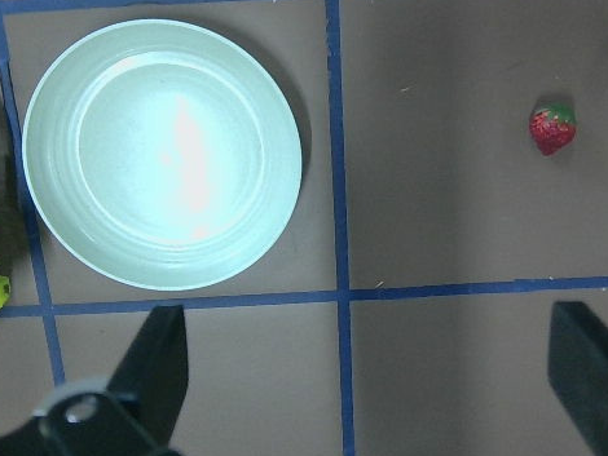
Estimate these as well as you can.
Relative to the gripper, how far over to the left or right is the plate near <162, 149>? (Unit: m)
0.136 m left

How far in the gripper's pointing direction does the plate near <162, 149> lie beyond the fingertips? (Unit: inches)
Approximately 11.3 in

